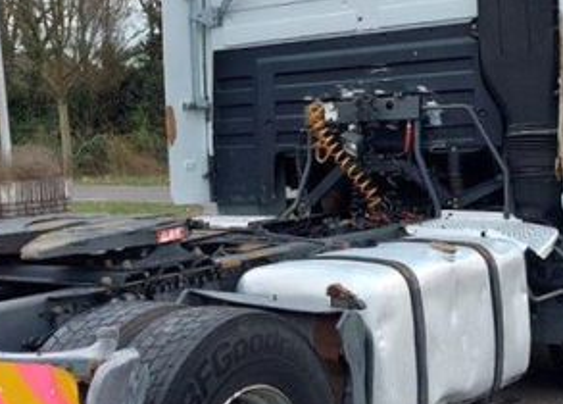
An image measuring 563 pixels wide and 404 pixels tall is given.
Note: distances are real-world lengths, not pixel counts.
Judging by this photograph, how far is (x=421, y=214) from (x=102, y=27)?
2696cm

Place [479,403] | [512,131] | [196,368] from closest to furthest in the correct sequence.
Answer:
[196,368] → [479,403] → [512,131]

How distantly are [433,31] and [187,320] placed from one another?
121 inches

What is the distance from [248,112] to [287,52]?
17.0 inches

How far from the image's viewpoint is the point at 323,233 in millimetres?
5354

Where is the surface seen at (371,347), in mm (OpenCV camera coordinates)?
(301, 486, 3681)

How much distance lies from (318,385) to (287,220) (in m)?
2.39

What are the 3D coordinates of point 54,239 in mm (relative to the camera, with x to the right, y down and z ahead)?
(-789, 130, 3771)

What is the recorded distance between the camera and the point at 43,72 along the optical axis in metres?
31.0

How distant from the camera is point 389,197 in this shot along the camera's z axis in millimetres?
5883

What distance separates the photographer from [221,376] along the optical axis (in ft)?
9.69

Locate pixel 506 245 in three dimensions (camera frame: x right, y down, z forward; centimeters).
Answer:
(97, 19, 477)

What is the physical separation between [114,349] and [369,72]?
3449 millimetres

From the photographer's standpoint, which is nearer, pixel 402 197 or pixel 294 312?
pixel 294 312

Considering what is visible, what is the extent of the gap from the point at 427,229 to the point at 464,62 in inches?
40.4

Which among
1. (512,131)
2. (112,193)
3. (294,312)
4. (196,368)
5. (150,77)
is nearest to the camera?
(196,368)

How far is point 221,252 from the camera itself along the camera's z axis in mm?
4407

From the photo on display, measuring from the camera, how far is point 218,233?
4.73 m

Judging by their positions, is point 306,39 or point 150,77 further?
point 150,77

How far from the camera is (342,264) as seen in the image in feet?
13.2

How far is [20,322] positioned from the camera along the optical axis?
11.4 ft

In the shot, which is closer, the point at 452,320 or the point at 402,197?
the point at 452,320

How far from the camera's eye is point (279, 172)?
6322 millimetres
